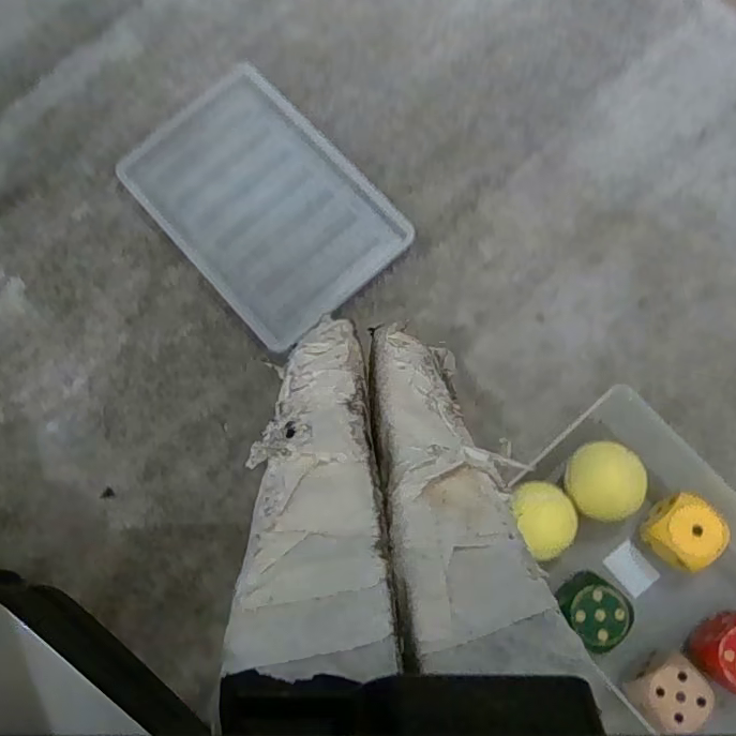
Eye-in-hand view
Horizontally in the image, is the red die located at (733,646) on the left or the right of the green die located at (595,606)? Return JSON.
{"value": "right"}

The red die located at (733,646) stays where it is. Does the fuzzy yellow-green tennis ball need to move up or down in the image to get there? Return JSON.
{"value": "down"}

With respect to the fuzzy yellow-green tennis ball located at (604,478), what is the relative position of the green die located at (595,606) along the camera's left/right, up/down and forward/back axes? Give it in mm. Count right and up and forward as positive. Return JSON.
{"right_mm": -14, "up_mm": -100, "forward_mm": -15}

What 3D move in camera directions (left/right, up/down, forward/back) takes the yellow die located at (685,531) to the position of the green die located at (595,606)? Give it in mm. Count right and up and forward as positive. Return JSON.
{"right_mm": -75, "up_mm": -58, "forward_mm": -6}

Is the fuzzy yellow-green tennis ball narrow enough to fit between fingers that open to 85 mm? Return JSON.
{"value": true}

